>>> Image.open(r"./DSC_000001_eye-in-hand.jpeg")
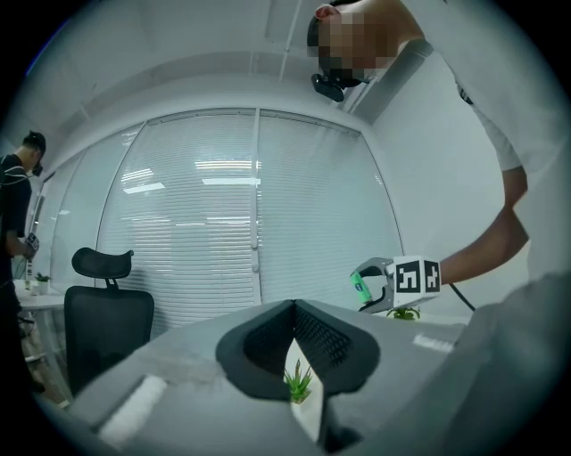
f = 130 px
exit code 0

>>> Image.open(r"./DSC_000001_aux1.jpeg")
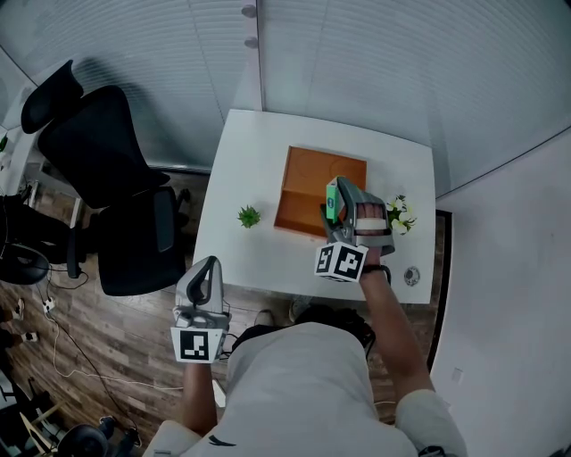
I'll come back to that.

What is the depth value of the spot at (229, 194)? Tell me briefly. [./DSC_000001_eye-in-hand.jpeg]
0.676 meters, roughly.
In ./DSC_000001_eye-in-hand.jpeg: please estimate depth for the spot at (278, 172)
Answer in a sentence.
The camera is 0.775 meters from the spot at (278, 172).
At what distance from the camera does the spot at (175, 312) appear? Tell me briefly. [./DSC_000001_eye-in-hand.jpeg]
Around 0.477 meters.
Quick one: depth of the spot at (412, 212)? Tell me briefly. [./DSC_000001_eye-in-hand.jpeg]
Somewhere near 0.818 meters.
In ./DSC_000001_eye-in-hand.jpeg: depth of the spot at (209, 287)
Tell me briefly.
0.550 meters.
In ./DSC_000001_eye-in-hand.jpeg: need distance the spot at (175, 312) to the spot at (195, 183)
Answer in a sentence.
I'd say 0.685 meters.
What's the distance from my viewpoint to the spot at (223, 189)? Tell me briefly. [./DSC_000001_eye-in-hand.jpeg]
0.675 meters, roughly.
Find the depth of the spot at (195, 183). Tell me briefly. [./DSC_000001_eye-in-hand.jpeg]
0.647 meters or so.
